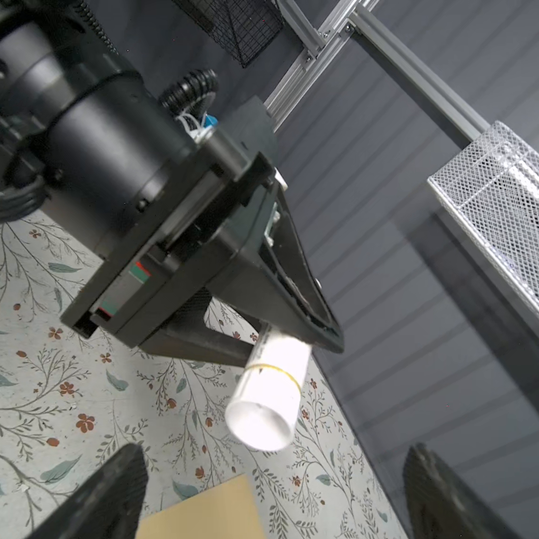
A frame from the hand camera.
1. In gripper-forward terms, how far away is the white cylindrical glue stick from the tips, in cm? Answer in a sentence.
The approach depth from the fingertips to the white cylindrical glue stick is about 1.9 centimetres.
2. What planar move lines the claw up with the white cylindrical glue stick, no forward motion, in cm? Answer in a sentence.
To line the gripper up with the white cylindrical glue stick, it should move 0.2 centimetres to the left and 0.5 centimetres up.
